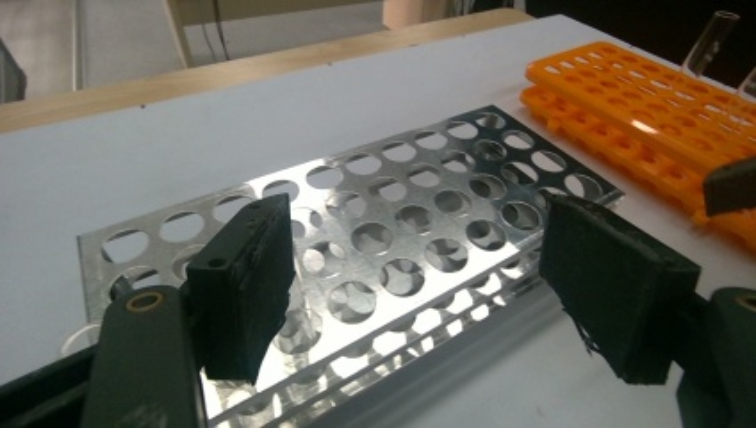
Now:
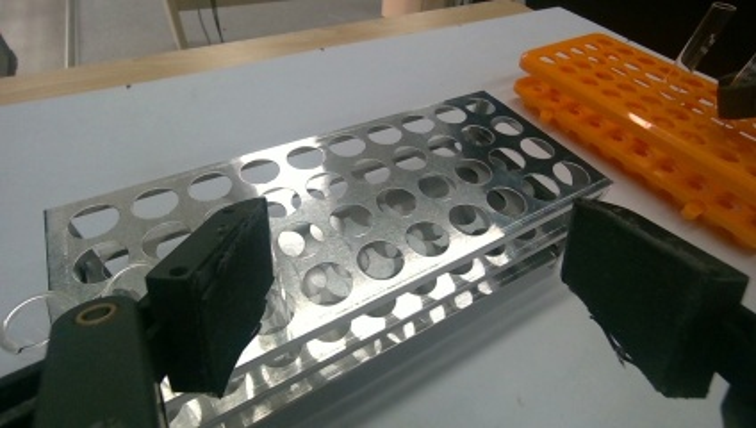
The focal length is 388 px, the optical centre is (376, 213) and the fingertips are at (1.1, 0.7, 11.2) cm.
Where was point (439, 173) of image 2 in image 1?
[454, 189]
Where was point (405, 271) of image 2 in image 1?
[426, 288]
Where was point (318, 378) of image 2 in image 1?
[340, 395]
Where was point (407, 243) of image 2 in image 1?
[426, 260]
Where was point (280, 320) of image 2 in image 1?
[304, 337]
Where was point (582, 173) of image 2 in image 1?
[593, 185]
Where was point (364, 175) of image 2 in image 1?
[381, 193]
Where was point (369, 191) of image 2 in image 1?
[387, 209]
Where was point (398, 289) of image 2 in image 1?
[420, 306]
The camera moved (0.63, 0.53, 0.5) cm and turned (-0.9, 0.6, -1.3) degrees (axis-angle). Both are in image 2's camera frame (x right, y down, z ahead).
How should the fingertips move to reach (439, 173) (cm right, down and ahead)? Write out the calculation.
In image 1: (454, 189)
Lens distortion: small
With the camera's turn undone = (454, 189) rotated by (0.9, -0.6, 1.3) degrees = (450, 185)
Shift in y = 185 - 173 = 12 px
Pixels from centre = 185 - 213 = -28 px
Depth = (focal length * move down - pixels from centre * move ahead) / shift = (388 * 0.53 - (-28) * 0.5) / 12 = (205.64 - (-14)) / 12 = 219.64 / 12 = 18.3 cm
Right of the camera = (x - centre x) * depth / focal length = (439 - 376) * 18.3 / 388 = 3.0 cm
Down from the camera = (y - centre y) * depth / focal length = (173 - 213) * 18.3 / 388 = -1.9 cm
Offset = (right, down, depth) - fingertips = (3.0, -1.9, 18.3) - (1.1, 0.7, 11.2) = (1.9, -2.6, 7.1) cm
If I closed now, would that point be between the fingertips? no
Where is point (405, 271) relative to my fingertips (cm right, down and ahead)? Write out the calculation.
In image 1: (426, 288)
Lens distortion: small
With the camera's turn undone = (426, 288) rotated by (0.9, -0.6, 1.3) degrees = (420, 283)
Shift in x = 420 - 405 = 15 px
Pixels from centre = 420 - 376 = 44 px
Depth = (focal length * move right - pixels from centre * move ahead) / shift = (388 * 0.63 - 44 * 0.5) / 15 = (244.44 - 22) / 15 = 222.44 / 15 = 14.8 cm
Right of the camera = (x - centre x) * depth / focal length = (405 - 376) * 14.8 / 388 = 1.1 cm
Down from the camera = (y - centre y) * depth / focal length = (271 - 213) * 14.8 / 388 = 2.2 cm
Offset = (right, down, depth) - fingertips = (1.1, 2.2, 14.8) - (1.1, 0.7, 11.2) = (0.0, 1.5, 3.6) cm
If I closed now, would that point be between the fingertips? no
